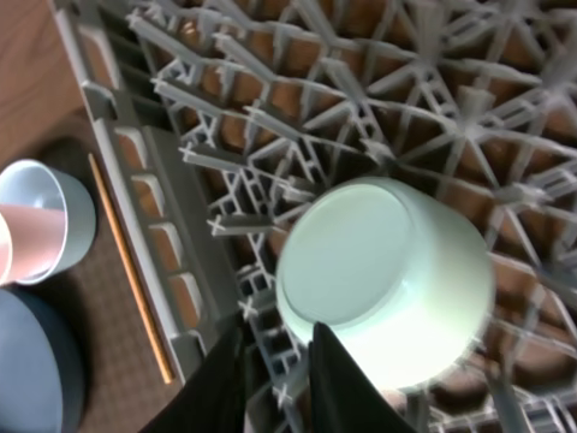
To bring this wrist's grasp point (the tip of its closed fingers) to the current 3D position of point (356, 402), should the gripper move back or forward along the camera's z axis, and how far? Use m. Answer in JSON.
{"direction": "back", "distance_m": 0.035}

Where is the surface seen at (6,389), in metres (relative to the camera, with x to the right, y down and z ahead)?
(-0.333, 0.204, 0.440)

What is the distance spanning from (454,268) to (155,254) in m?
0.180

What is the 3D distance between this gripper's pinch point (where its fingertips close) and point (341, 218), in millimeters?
121

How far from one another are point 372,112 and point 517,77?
0.091 m

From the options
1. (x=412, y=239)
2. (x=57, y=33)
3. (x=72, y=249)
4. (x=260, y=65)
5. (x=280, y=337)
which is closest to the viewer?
(x=412, y=239)

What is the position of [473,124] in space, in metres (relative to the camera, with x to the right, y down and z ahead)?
(0.119, -0.060, 0.257)

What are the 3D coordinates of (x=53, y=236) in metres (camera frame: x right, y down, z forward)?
(-0.219, 0.018, 0.350)

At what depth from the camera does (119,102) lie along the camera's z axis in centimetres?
29.1

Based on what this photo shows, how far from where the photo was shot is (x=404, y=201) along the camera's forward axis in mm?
190

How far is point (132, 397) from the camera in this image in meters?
0.373

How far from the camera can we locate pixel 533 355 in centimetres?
25.6

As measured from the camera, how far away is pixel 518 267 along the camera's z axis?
252 millimetres

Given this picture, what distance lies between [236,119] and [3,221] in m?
0.215

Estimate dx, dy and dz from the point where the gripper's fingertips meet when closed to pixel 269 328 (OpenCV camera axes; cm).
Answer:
(-1.0, 5.5, 21.6)

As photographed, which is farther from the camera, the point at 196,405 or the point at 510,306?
the point at 510,306

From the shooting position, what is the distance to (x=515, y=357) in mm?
259

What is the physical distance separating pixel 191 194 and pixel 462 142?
20.5cm

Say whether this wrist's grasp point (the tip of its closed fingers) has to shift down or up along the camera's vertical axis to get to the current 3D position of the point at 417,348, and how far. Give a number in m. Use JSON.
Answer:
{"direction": "down", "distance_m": 0.025}

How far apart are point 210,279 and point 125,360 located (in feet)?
0.530

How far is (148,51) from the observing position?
0.353 metres

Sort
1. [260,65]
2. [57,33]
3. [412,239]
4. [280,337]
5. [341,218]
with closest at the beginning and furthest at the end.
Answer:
[412,239], [341,218], [260,65], [280,337], [57,33]

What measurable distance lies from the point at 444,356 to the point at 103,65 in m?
0.327

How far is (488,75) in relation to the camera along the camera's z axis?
25.9 cm

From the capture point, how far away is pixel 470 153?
26.2 cm

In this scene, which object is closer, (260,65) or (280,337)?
(260,65)

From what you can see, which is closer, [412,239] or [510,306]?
[412,239]
